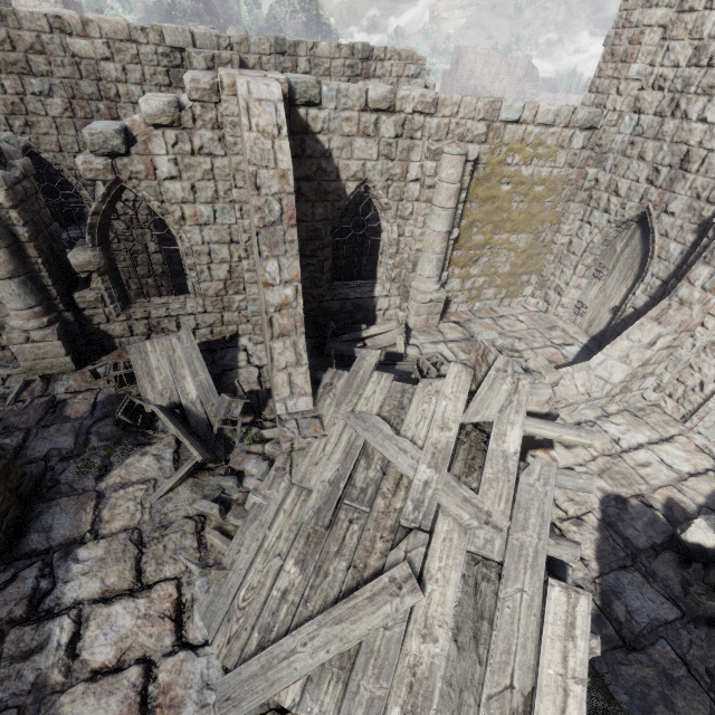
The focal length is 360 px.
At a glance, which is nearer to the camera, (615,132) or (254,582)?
(254,582)

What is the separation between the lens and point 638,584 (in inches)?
237

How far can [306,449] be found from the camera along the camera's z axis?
260 inches

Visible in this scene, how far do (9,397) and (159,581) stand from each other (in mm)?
5909

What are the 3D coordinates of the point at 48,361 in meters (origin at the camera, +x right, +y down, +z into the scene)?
(-7.27, 0.09, 8.41)

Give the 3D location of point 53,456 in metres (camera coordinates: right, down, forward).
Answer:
(-5.94, 1.93, 6.97)

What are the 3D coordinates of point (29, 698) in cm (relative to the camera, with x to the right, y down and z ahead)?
(-406, 422, 442)

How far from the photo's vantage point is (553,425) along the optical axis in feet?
19.4

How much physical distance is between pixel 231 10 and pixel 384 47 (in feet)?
281

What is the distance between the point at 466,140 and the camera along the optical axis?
352 inches

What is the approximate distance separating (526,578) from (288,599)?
3275 millimetres

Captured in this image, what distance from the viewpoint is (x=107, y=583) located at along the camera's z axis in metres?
5.43

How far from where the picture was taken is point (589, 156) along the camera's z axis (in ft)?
33.9

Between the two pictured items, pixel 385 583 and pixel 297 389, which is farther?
pixel 297 389

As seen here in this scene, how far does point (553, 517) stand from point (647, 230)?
820 centimetres

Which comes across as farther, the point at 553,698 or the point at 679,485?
the point at 679,485

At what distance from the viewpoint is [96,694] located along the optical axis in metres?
4.50

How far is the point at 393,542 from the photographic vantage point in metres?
5.29

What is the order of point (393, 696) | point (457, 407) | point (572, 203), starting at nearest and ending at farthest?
point (393, 696) < point (457, 407) < point (572, 203)

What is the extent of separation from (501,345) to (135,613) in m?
7.97

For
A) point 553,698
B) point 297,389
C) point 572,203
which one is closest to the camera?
point 553,698

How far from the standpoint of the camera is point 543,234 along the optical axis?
38.0ft

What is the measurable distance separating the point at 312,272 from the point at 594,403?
819 cm
